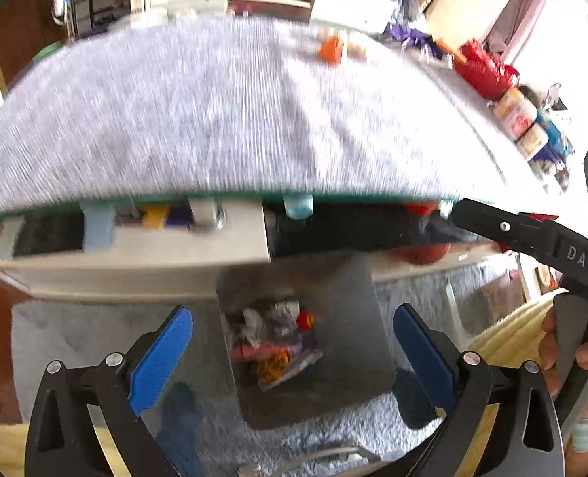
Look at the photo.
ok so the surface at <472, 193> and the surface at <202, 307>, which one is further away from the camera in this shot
the surface at <202, 307>
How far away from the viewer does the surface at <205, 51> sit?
~22.3cm
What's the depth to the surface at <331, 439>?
~38.8cm
